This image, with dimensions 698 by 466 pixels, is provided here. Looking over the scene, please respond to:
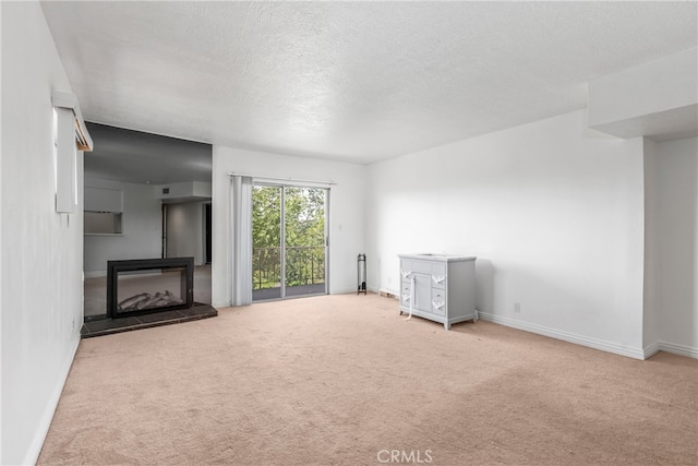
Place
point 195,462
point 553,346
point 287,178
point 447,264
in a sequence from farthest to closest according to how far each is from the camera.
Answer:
point 287,178 > point 447,264 > point 553,346 > point 195,462

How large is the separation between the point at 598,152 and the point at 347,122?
268 centimetres

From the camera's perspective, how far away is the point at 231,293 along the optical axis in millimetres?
5570

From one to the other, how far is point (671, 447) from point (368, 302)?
13.7 feet

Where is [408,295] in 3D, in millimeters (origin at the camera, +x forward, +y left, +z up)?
(5031, -820, -858)

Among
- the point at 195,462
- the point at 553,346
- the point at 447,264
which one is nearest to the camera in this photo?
the point at 195,462

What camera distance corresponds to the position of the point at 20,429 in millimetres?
1698

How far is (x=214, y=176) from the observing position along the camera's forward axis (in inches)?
216

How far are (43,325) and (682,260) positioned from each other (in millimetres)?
5193

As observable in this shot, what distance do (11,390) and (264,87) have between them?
8.89 ft

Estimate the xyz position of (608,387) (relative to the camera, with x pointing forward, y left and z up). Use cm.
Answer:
(278, -197, -118)

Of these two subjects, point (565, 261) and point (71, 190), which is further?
point (565, 261)

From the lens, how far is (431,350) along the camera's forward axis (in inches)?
142

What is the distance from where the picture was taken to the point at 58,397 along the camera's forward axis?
2518 millimetres

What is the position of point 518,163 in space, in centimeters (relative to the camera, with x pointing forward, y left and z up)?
(447, -208, 86)

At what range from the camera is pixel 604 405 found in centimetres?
250

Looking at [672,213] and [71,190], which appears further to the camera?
[672,213]

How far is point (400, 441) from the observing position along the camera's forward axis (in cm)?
207

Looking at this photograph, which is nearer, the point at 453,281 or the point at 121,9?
the point at 121,9

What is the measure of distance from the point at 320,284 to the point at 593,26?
560 cm

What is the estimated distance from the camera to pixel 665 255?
3.59m

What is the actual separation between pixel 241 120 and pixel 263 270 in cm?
292

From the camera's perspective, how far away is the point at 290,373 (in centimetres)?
304
